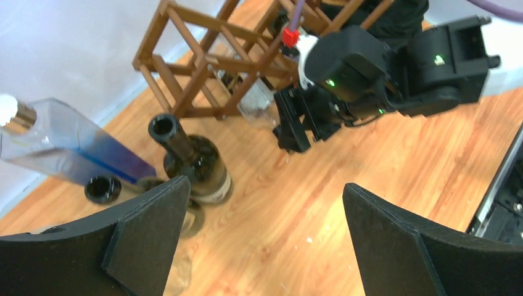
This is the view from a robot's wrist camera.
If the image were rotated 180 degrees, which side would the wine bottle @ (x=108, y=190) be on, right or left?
right
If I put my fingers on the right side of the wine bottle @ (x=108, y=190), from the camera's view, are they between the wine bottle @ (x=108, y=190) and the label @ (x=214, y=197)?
yes
